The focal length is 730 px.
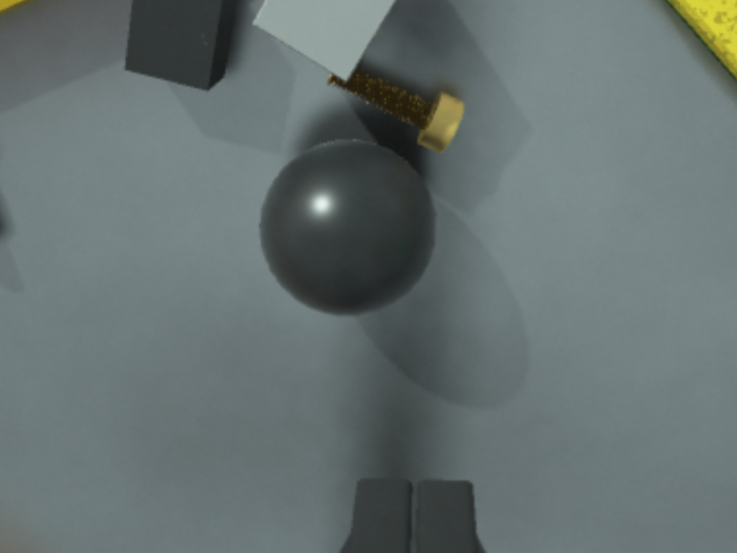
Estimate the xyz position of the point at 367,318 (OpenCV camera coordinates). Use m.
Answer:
(0.000, 0.019, 0.349)

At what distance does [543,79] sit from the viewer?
0.955ft

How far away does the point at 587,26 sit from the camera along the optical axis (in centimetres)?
28.0

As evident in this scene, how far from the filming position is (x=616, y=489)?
38.5 cm

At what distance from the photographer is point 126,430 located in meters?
0.390

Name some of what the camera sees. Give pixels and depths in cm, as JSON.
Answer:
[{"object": "bolt", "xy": [414, 108], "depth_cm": 28.5}, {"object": "ball", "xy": [347, 228], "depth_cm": 25.6}]

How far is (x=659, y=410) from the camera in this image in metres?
0.361

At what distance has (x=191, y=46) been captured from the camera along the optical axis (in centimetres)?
27.2

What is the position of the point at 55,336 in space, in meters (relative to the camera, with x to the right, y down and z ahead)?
(-0.148, 0.027, 0.366)

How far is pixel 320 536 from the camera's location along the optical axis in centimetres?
41.4

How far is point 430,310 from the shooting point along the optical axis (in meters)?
0.345
